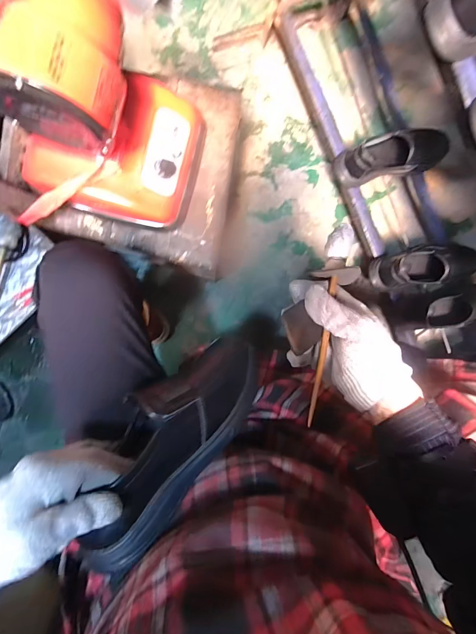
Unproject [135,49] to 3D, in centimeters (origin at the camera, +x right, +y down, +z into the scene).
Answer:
(-24.7, -64.7, 77.0)

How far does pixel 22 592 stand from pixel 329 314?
2.427 ft

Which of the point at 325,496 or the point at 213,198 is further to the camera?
the point at 213,198

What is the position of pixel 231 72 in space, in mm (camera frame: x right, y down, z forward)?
(-17, -643, 837)

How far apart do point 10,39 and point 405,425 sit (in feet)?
1.577

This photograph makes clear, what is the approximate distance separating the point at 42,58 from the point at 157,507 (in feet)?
1.355

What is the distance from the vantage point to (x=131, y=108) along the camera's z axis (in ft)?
1.412

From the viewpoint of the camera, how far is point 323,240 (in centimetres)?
89.4

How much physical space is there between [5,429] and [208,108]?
0.820 meters

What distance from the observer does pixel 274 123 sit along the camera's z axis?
0.850 m

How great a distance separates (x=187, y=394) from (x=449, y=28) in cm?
56.0

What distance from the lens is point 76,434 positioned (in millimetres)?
369

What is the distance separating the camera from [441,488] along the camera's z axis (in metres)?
0.262

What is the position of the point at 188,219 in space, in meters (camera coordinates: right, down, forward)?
(-0.078, -0.155, 0.505)

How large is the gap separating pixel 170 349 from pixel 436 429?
2.025 ft

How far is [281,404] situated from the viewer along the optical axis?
0.485 m

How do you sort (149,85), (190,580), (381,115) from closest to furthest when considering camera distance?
(190,580)
(149,85)
(381,115)

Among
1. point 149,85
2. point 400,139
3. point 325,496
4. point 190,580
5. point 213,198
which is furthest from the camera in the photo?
point 400,139

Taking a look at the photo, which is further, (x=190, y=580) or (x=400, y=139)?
(x=400, y=139)

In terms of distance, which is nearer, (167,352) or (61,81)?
(61,81)

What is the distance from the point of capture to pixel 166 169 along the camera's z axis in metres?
0.429

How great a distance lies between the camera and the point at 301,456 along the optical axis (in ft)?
1.328

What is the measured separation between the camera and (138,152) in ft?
1.398
